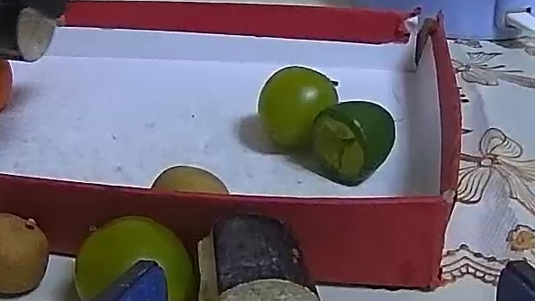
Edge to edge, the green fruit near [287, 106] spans 1.1 in.
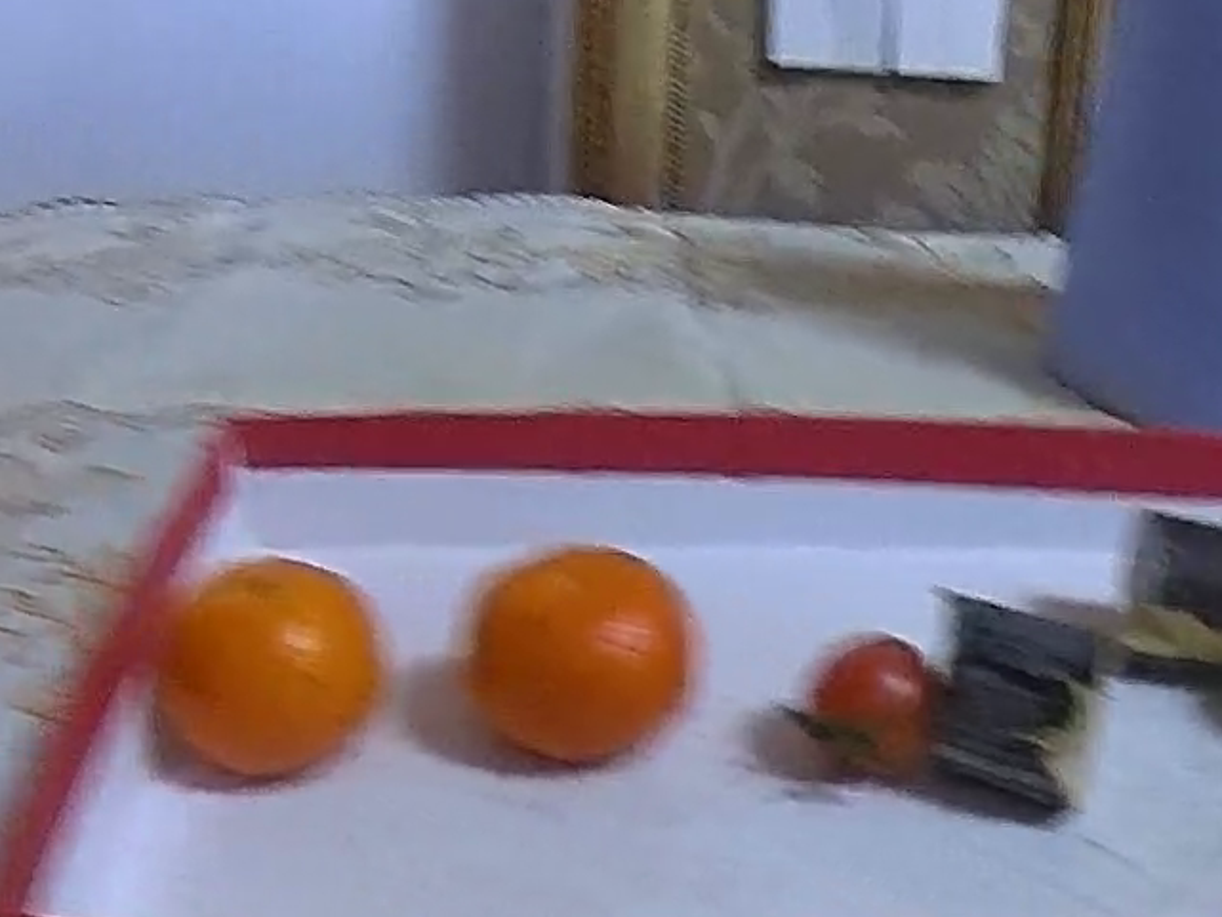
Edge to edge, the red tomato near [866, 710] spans 1.0 in.
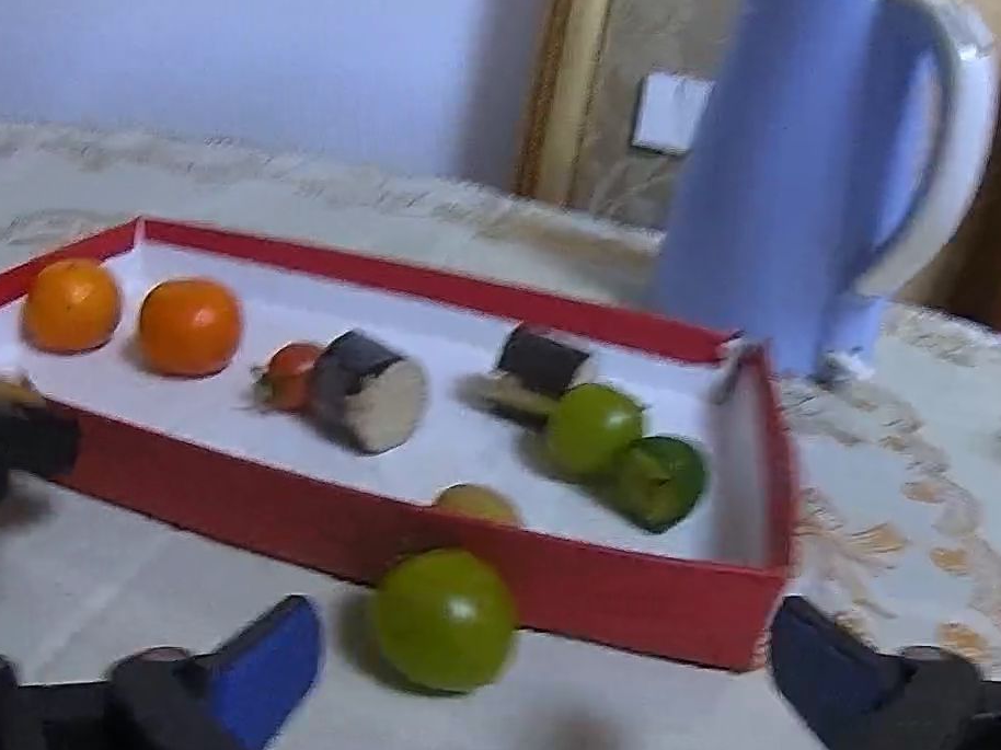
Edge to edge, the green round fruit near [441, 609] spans 1.3 in.
